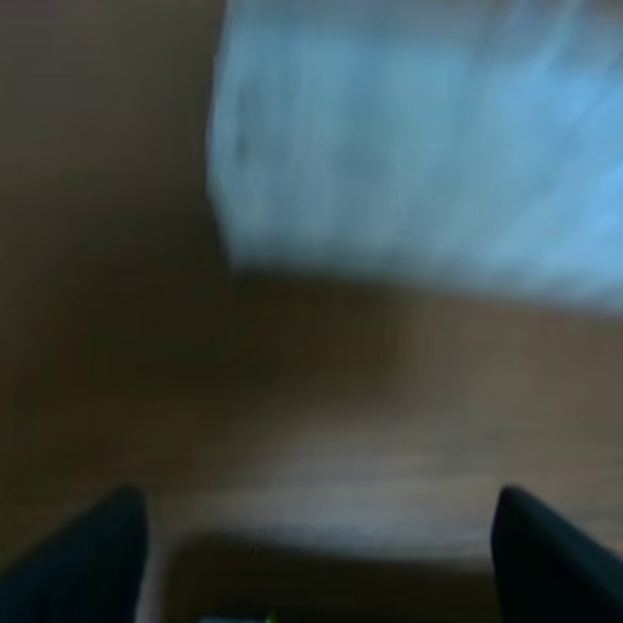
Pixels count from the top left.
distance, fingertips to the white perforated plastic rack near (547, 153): 26.8 cm
